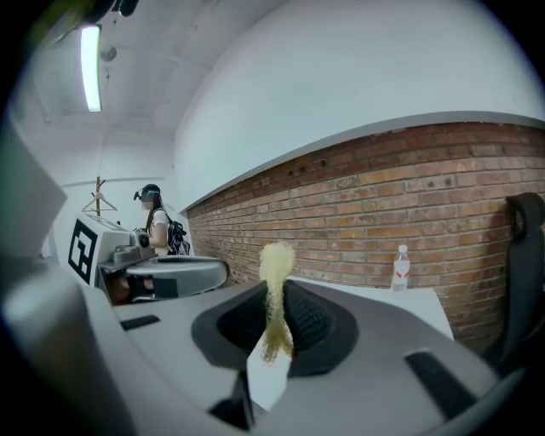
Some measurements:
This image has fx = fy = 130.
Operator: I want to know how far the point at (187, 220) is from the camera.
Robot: 2117 millimetres
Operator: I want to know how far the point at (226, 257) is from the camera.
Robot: 1266 millimetres
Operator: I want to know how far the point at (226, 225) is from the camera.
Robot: 1183 millimetres
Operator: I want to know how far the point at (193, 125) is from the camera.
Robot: 1258 millimetres
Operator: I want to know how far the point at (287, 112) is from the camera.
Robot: 500 millimetres
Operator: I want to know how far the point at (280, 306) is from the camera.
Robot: 98 millimetres
